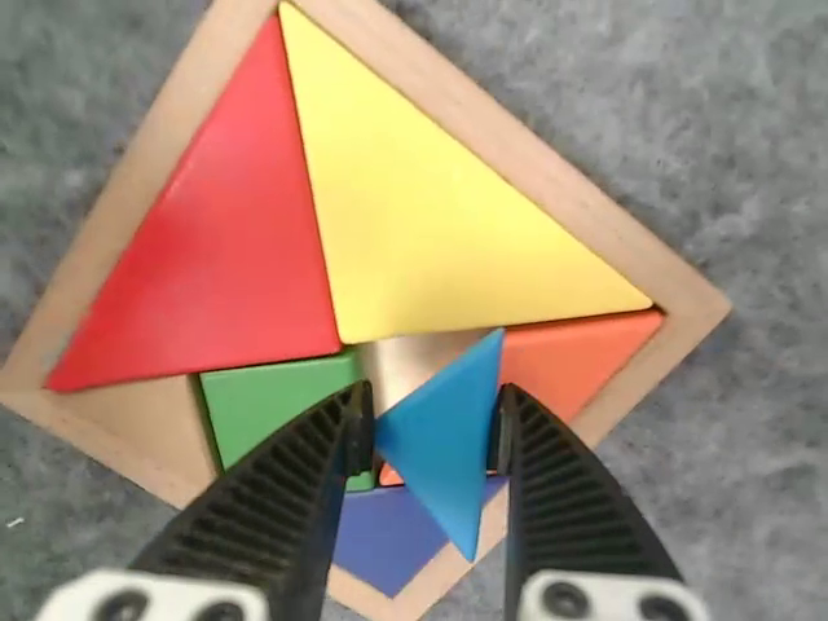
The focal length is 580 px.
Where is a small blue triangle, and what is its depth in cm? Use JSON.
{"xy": [432, 436], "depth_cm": 11.4}
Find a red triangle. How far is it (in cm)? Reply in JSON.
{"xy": [562, 361], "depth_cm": 13.2}
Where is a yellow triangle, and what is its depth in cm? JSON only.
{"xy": [435, 246], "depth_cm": 12.4}
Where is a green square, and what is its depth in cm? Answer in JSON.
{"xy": [251, 400], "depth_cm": 13.5}
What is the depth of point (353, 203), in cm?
12.2
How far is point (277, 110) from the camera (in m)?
0.120
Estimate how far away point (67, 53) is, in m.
0.122
